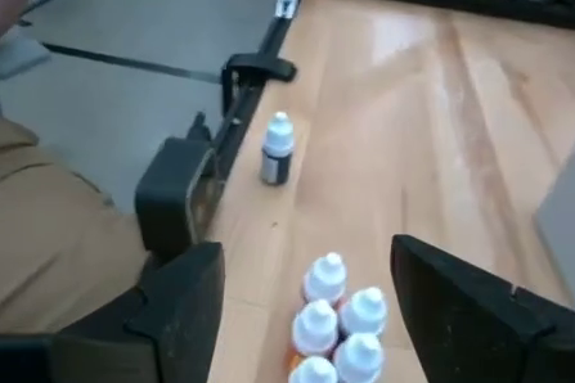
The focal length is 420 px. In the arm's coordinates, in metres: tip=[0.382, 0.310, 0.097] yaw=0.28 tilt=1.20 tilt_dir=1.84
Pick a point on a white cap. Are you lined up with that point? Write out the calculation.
White cap: pixel (311, 381)
Going straight down, the gripper lands at: (293, 357)
Error right in the image ≈ 0.006 m
Error up in the image ≈ -0.009 m
Image right, in the arm's axes = (cos(yaw), sin(yaw)) = (cos(0.28), sin(0.28)) = (0.961, 0.276)
Image up, in the arm's axes = (-sin(yaw), cos(yaw)) = (-0.276, 0.961)
Move = error right * image right + error up * image up = 0.006 * (0.961, 0.276) + (-0.009) * (-0.276, 0.961) = (0.008, -0.007) m
Target = tip + move = (0.382, 0.310) + (0.008, -0.007) = (0.390, 0.303) m
Length of the move = sqrt(0.008^2 + (-0.007)^2) = 0.011 m
Lined up (within 0.02 m)? 0.011 < 0.02, so yes
